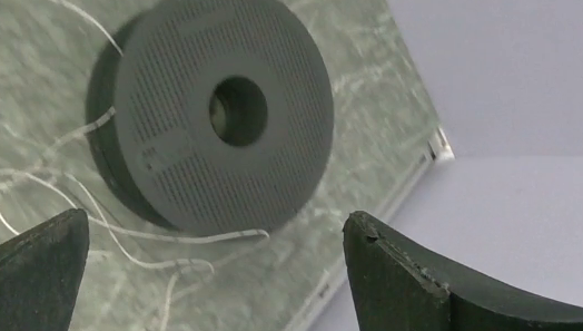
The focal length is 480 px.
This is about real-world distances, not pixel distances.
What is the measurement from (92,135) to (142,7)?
114 mm

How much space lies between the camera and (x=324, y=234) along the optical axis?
1.717 feet

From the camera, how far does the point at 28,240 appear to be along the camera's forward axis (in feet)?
0.350

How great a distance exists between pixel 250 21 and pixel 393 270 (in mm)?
304

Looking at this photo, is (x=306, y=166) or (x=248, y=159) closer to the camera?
(x=248, y=159)

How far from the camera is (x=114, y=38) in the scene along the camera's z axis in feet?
1.205

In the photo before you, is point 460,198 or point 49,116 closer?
point 49,116

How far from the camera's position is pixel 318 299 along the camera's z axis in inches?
20.54

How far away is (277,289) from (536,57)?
0.365 meters

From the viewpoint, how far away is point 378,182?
1.909 feet

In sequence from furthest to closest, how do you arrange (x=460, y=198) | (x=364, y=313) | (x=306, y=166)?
(x=460, y=198) > (x=306, y=166) > (x=364, y=313)

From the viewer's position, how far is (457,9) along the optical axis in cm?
55.3

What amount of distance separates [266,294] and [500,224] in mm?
271

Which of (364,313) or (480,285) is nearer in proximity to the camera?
(480,285)

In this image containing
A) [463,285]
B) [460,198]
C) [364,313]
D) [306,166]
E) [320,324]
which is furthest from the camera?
[460,198]

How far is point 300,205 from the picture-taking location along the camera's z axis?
0.409 m

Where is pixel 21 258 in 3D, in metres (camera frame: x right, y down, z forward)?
(-0.058, 0.020, 0.097)

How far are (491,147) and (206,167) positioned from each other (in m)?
0.434

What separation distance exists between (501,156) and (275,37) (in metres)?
0.390

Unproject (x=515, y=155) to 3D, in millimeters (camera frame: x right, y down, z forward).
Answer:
(275, -13, 633)

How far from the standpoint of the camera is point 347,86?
54.5cm

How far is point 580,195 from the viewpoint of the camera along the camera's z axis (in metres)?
0.538

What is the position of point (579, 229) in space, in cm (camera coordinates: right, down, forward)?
(27.8, 6.2, 50.4)
